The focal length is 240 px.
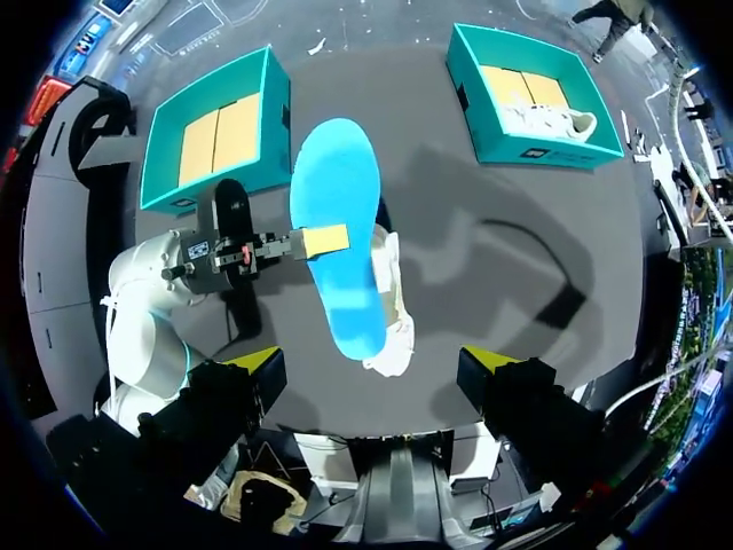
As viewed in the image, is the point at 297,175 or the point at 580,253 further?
the point at 580,253

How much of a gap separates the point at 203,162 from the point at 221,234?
0.480 m

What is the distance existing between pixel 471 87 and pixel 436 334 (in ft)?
1.657

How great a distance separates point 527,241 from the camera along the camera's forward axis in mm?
443

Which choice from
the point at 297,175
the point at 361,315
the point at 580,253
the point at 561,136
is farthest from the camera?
the point at 580,253

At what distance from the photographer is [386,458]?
2.259 ft

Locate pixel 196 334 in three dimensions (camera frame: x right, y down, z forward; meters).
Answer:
(-0.481, 0.193, 0.520)

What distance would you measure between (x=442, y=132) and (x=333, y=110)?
243 mm

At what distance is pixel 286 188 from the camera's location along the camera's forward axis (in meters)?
0.478

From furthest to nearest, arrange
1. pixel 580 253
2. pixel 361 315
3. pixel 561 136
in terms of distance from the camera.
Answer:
pixel 580 253
pixel 561 136
pixel 361 315

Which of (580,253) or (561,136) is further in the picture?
(580,253)

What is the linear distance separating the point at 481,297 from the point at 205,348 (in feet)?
2.289

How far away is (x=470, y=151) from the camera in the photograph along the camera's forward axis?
44.4 cm

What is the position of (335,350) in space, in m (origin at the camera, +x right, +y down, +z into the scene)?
(-0.078, 0.182, 0.487)

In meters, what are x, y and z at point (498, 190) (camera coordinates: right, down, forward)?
(0.265, -0.152, 0.444)

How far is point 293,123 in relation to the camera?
0.469 m

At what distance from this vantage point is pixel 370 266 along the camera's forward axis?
232mm

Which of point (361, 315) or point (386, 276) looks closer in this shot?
point (361, 315)

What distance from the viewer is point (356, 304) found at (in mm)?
241

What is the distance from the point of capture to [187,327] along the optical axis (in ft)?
1.712

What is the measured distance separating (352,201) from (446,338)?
368 millimetres

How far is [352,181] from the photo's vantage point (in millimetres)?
218

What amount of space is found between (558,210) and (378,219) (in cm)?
42.1
